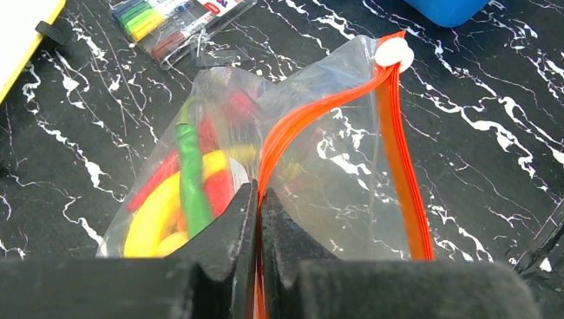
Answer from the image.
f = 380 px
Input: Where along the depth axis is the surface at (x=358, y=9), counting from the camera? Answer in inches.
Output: 18.2 in
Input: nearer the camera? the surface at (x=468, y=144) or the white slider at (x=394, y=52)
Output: the white slider at (x=394, y=52)
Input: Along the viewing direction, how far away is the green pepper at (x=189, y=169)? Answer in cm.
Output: 35.9 cm
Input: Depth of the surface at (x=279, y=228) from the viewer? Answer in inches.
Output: 4.0 in
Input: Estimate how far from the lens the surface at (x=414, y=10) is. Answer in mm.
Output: 470 mm
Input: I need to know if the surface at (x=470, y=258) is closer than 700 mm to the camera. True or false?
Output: true
